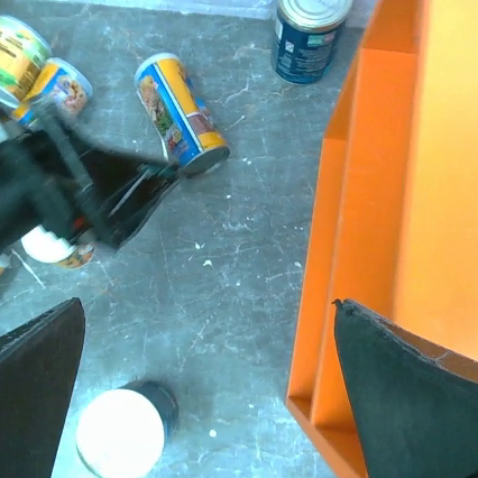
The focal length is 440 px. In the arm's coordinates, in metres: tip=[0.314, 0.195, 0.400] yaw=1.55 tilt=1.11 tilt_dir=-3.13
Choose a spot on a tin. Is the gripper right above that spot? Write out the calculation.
Tin: pixel (309, 23)
Going straight down, the gripper lands at: (234, 348)
Offset right in the picture: about 0.090 m
Offset up in the picture: about 0.345 m
Picture right, in the arm's axes = (cos(yaw), sin(yaw)) = (cos(1.55), sin(1.55)) = (0.021, 1.000)
Picture up, in the arm's axes = (-sin(yaw), cos(yaw)) = (-1.000, 0.021)
Move = offset right * picture right + offset up * picture up = 0.090 * (0.021, 1.000) + 0.345 * (-1.000, 0.021) = (-0.343, 0.097) m
Goal = tip + move = (0.314, 0.195) + (-0.343, 0.097) = (-0.029, 0.292) m
Length of the move = sqrt((-0.343)^2 + 0.097^2) = 0.356 m
Lined up (within 0.02 m)? 0.356 >= 0.02, so no
